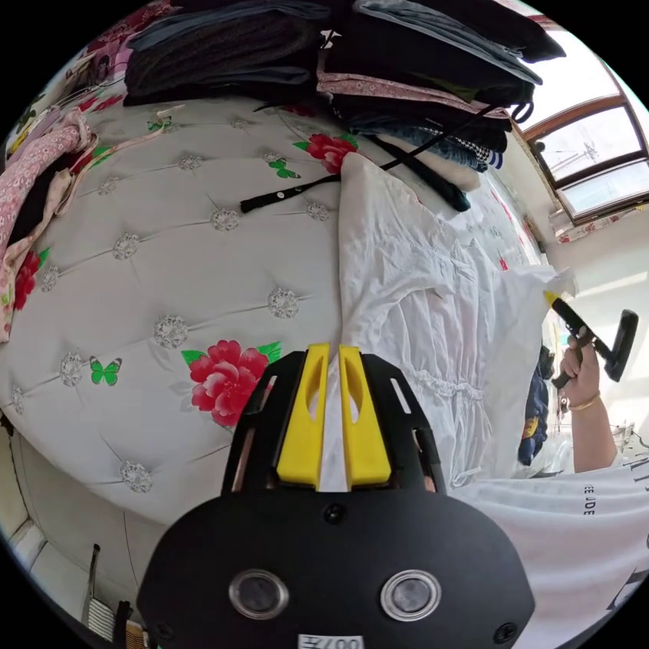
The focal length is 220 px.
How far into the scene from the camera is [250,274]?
30.4cm

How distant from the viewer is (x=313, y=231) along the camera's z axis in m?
0.37

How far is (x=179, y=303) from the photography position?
25.4cm

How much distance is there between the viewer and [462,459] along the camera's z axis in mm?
388

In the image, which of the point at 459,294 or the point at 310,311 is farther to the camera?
the point at 459,294

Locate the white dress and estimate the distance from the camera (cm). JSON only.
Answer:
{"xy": [429, 294], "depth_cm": 42.5}

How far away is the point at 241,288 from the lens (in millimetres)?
295

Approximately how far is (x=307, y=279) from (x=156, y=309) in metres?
0.23

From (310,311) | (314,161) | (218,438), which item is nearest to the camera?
(218,438)

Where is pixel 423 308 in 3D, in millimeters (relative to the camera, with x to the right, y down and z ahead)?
(193, -34, 397)

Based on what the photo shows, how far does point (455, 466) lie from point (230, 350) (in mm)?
528

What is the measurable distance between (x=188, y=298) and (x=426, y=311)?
0.41 meters

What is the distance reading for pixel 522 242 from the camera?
4.151 feet

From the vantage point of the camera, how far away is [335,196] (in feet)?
1.36

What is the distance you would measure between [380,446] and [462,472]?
21.40 inches

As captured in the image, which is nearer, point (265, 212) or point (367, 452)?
point (367, 452)

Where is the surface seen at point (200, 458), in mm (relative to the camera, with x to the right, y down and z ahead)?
(-159, 161, 211)

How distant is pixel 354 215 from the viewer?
0.38 m
